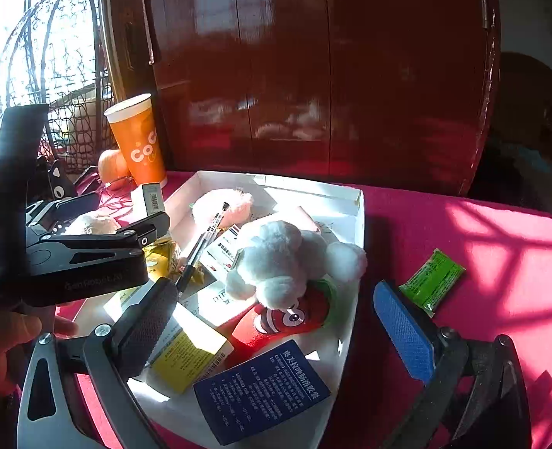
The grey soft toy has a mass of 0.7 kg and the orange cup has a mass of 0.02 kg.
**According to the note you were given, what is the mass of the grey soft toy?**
0.7 kg

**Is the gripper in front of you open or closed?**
The gripper is open, with its two jaws spread wide apart.

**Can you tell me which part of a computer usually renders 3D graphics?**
The graphics card (GPU)

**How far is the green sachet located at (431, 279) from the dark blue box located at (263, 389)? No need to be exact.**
20 centimeters.

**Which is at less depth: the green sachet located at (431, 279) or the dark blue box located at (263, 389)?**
The dark blue box.

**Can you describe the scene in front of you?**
A white tray full of small boxes, soft toys and a pen sits on a bright pink-red surface in strong sunlight. An orange paper cup stands behind it to the left, and a small shiny packet lies by itself to the right. A glossy dark red panel rises at the back, and gripper jaws reach in from the bottom of the view.

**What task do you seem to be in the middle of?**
Picking up and sorting small items

